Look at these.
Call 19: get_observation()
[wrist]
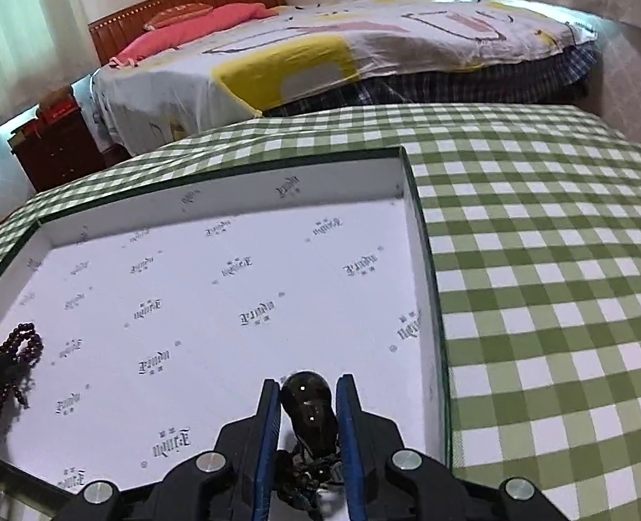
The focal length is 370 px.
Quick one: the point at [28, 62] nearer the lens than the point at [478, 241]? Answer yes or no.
no
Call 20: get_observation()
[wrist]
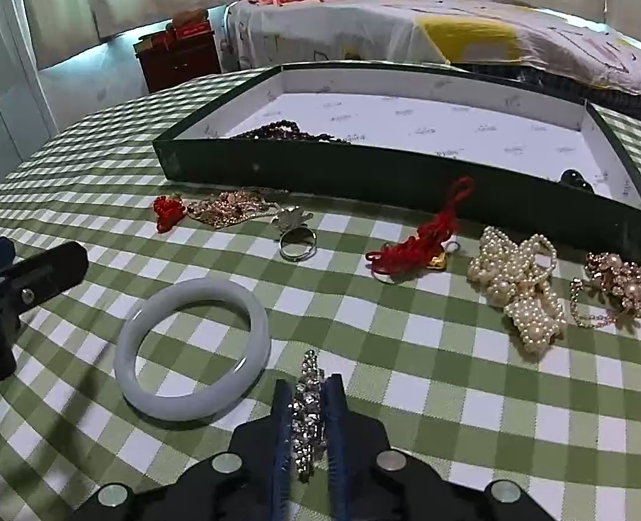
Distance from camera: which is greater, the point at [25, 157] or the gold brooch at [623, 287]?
I think the point at [25, 157].
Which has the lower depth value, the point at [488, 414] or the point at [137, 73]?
The point at [488, 414] sits closer.
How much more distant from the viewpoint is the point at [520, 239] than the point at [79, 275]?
The point at [520, 239] is farther by 4.9 centimeters.
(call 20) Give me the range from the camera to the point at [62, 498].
9.5 centimeters.
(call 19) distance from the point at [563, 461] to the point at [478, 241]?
They're about 12.9 centimeters apart.
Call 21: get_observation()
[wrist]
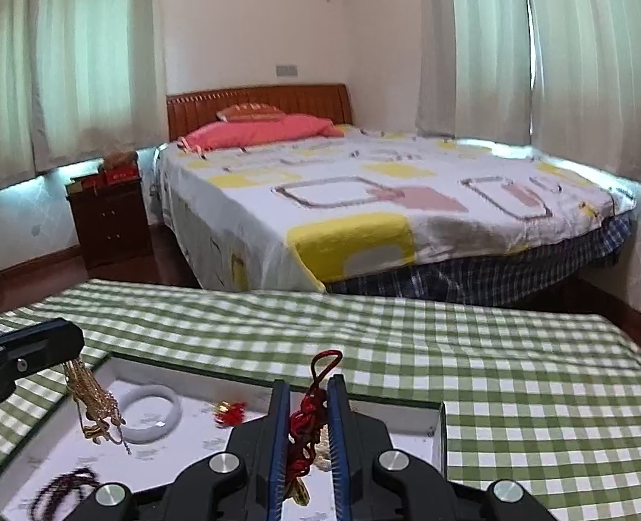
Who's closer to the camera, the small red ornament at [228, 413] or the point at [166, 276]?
That's the small red ornament at [228, 413].
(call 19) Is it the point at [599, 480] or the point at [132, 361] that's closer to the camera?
The nearer one is the point at [599, 480].
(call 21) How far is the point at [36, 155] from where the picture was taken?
Somewhere near 175.2 centimeters.
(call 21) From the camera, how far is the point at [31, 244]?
I'd estimate 198.0 centimeters.
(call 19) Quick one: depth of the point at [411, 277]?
18.4 centimeters or so.
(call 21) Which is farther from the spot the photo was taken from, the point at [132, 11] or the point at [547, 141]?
The farther one is the point at [132, 11].
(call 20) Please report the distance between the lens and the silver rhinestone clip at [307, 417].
Depth: 11.6 centimeters.
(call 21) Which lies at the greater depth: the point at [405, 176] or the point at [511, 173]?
The point at [511, 173], it's more distant.
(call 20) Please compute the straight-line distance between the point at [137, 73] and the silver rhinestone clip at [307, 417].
Around 264.6 centimeters.
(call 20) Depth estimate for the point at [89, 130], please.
I'd say 45.9 centimeters.
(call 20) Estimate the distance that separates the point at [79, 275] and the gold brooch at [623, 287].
Looks like 24.3 centimeters.
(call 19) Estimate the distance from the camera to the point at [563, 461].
10.2 centimeters, roughly.
